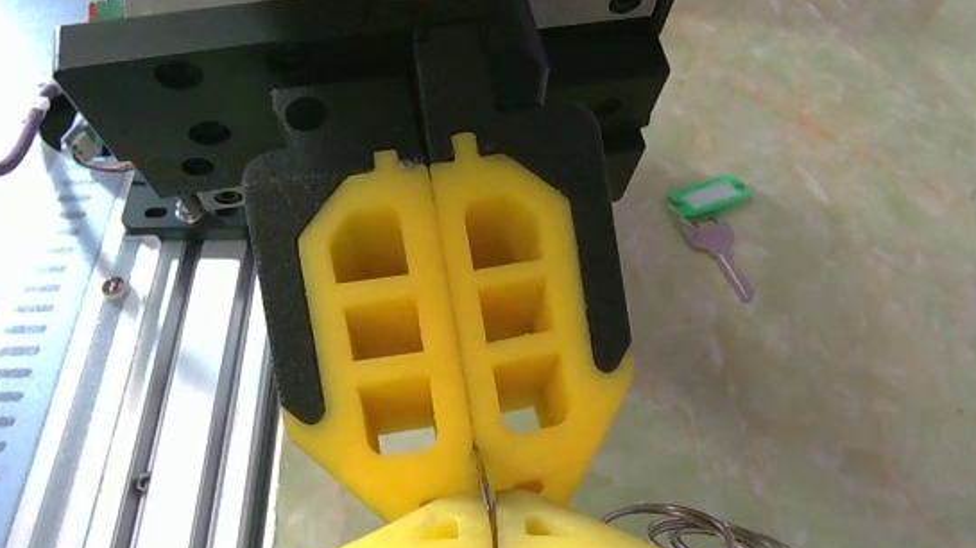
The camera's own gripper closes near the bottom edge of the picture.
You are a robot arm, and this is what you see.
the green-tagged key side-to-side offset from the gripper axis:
10.9 cm right
